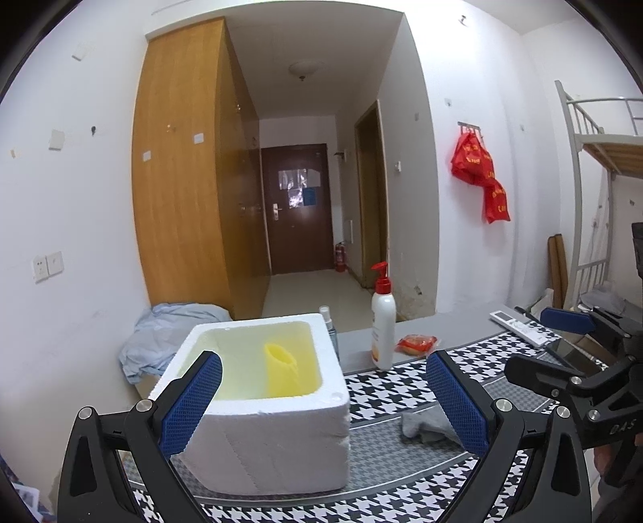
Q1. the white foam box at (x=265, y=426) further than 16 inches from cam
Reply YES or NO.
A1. NO

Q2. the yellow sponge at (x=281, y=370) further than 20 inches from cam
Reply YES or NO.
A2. NO

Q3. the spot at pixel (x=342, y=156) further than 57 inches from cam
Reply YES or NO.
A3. YES

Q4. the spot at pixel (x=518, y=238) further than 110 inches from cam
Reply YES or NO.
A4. NO

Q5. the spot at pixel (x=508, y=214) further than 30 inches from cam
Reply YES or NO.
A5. YES

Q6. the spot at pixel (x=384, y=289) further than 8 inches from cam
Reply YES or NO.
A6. YES

